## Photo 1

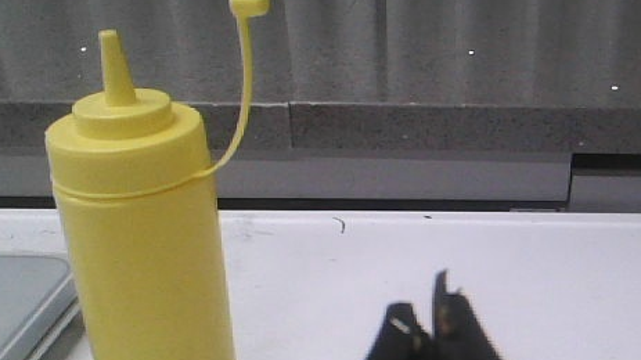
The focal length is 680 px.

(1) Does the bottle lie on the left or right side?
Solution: left
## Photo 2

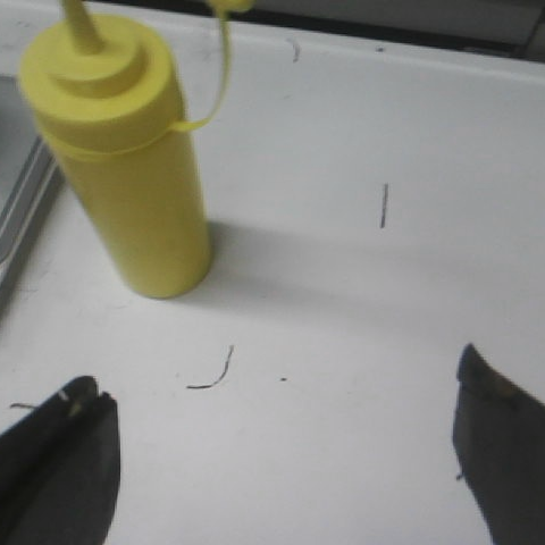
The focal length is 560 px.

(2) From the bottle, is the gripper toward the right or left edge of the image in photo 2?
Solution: right
